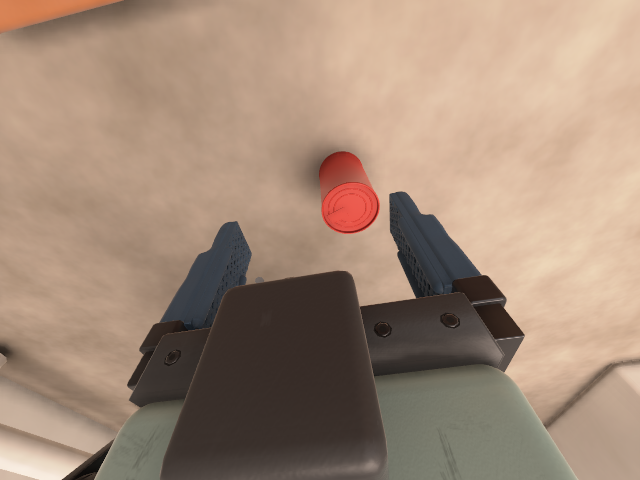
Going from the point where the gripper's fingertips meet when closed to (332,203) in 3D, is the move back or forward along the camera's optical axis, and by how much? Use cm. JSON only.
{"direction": "forward", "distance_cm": 13.8}

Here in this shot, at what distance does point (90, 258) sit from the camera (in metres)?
0.484

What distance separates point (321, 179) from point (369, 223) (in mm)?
96

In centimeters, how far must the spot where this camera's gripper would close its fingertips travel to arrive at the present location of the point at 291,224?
29.7

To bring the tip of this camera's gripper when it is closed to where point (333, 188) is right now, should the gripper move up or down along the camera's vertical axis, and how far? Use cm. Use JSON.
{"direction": "up", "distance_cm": 5.0}

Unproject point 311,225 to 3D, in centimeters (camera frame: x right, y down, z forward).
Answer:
(-1.6, -2.7, 45.2)

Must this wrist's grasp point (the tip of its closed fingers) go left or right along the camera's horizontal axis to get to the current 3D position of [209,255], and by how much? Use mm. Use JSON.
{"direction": "left", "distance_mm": 54}

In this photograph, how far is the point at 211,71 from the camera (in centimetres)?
31.0

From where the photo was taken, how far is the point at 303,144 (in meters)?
0.366

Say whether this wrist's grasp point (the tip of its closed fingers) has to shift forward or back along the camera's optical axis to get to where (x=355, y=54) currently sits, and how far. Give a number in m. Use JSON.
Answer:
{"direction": "forward", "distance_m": 0.146}

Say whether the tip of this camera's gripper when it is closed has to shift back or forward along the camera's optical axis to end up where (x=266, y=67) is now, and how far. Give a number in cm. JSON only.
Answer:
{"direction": "forward", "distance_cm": 15.1}

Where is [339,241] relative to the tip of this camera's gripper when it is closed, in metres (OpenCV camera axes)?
(0.041, 0.012, 0.318)

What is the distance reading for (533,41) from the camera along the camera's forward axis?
30.1cm

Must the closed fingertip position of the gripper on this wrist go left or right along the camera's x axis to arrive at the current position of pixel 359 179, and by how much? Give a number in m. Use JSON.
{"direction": "right", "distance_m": 0.050}

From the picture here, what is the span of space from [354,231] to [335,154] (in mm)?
130

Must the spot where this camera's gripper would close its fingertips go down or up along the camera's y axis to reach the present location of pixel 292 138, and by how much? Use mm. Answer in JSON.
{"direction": "up", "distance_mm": 141}

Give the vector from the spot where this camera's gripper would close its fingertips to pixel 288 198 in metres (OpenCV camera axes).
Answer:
(-0.051, -0.062, 0.260)

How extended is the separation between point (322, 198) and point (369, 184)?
6.0 centimetres

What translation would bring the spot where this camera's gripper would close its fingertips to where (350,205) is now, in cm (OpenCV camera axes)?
(4.0, -3.3, 14.1)

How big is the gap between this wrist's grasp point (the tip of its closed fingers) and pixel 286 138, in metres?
0.251
